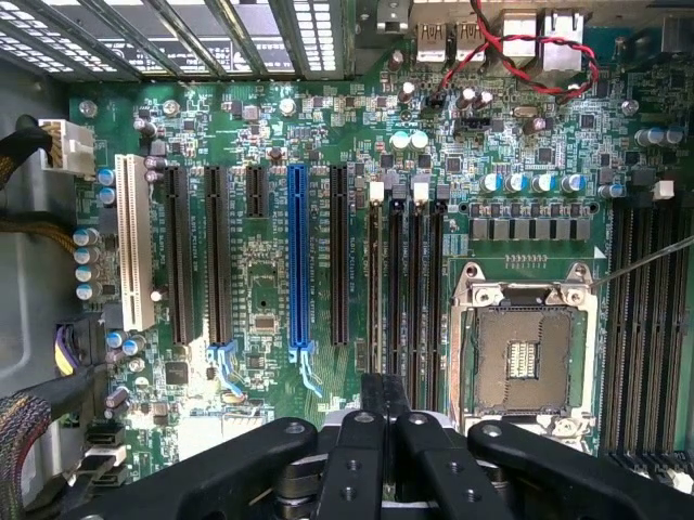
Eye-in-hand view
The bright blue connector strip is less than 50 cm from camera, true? yes
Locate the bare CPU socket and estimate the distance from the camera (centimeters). [524, 352], 22.1 cm
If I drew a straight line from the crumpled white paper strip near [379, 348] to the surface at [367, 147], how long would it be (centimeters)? I can't find the crumpled white paper strip in this picture.
